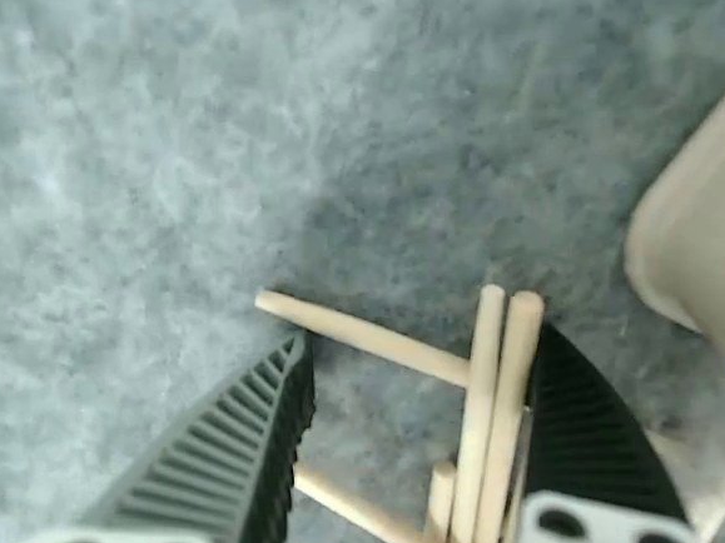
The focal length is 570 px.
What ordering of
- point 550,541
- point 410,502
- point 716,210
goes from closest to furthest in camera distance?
point 550,541
point 716,210
point 410,502

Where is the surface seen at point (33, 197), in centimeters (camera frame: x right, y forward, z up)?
(-6.9, 12.0, 1.6)

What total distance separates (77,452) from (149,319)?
0.160 feet

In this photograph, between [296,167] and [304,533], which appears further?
[304,533]

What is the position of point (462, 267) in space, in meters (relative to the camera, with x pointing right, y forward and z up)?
(0.022, 0.125, 0.001)

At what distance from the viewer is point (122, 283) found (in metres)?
0.128

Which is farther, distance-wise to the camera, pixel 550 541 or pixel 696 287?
pixel 696 287

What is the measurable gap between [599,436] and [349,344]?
0.179ft

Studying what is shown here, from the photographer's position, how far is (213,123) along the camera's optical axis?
0.113m

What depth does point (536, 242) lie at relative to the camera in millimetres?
122

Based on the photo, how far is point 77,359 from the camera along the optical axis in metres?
0.137

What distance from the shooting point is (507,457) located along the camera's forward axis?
128 millimetres

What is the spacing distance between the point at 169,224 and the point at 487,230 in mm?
68

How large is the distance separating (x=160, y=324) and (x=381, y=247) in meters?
0.055

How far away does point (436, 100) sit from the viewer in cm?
11.0

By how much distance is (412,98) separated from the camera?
11.0 cm

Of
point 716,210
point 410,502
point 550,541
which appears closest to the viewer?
point 550,541

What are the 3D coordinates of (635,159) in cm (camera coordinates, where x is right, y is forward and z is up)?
(5.4, 11.3, 2.2)

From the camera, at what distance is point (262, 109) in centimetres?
11.2

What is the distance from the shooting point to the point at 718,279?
0.099 meters

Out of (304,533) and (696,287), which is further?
(304,533)

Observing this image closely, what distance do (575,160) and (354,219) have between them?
0.046m
